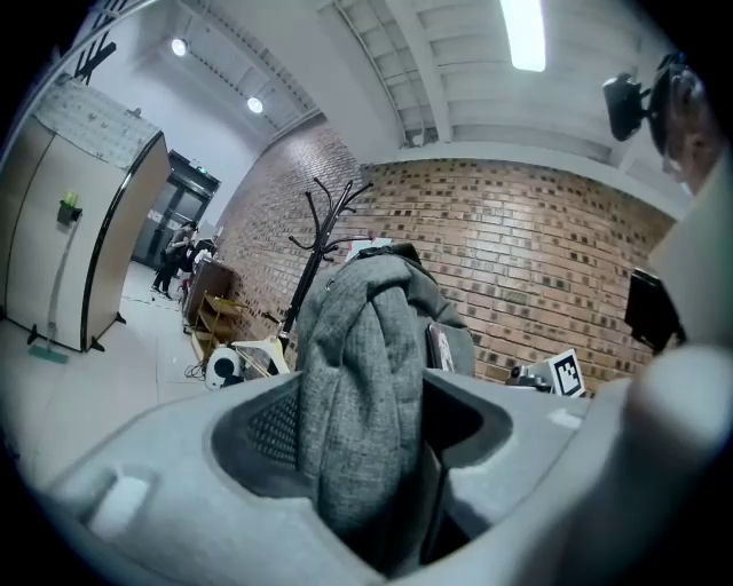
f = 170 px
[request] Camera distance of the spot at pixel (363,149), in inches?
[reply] Close to 51.5 in.
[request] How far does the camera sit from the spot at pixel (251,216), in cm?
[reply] Looks like 243.6 cm.
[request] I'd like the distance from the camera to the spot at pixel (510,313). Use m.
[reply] Looks like 0.687 m.
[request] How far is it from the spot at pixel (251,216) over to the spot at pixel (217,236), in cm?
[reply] Looks like 186.2 cm.
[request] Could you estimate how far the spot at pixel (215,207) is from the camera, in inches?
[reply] About 140.9 in from the camera.
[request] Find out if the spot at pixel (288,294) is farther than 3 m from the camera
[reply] Nope.
